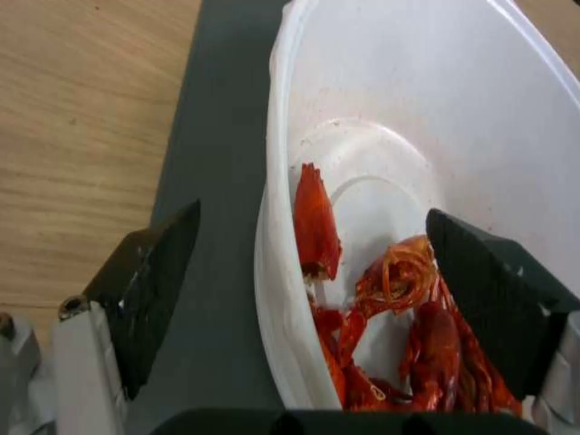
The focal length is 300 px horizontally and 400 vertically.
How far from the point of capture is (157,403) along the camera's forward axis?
0.477ft

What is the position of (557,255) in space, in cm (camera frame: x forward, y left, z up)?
(18.9, -17.5, -1.8)

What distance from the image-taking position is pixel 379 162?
21.6cm

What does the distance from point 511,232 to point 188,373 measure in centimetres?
22.7

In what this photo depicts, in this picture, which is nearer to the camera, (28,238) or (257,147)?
(28,238)

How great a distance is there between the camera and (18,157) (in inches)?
6.08

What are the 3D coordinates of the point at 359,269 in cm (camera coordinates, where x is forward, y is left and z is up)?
(19.0, -4.6, -2.4)

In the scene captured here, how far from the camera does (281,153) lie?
0.091m

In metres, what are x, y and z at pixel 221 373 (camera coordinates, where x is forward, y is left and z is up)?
(0.161, 0.037, -0.064)

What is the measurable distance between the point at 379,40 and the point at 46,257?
209 mm

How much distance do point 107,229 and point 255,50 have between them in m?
0.148

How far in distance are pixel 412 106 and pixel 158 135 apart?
17.9 cm

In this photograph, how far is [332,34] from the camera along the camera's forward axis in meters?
0.164

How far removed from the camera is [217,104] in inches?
8.15

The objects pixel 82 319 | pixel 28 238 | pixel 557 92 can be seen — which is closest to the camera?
pixel 82 319

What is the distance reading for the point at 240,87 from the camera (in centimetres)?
21.9

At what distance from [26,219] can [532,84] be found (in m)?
0.302

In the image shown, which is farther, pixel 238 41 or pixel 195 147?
pixel 238 41

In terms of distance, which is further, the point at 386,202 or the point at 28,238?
the point at 386,202

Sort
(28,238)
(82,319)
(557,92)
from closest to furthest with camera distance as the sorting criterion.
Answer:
(82,319), (28,238), (557,92)

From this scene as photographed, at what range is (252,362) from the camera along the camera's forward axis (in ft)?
0.555

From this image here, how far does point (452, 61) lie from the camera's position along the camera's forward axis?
0.197 metres

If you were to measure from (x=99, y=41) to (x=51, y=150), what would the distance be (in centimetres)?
6.5
